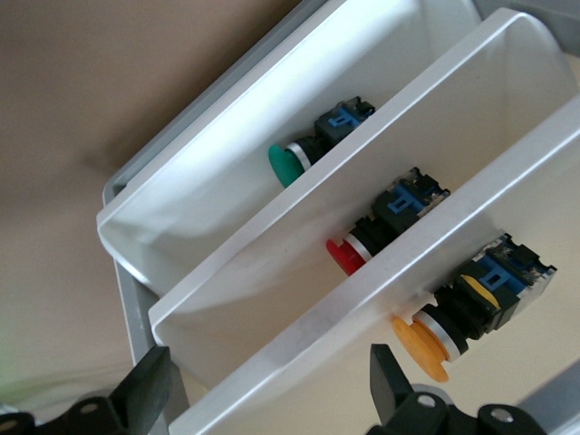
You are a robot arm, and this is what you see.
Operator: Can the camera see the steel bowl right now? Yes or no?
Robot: no
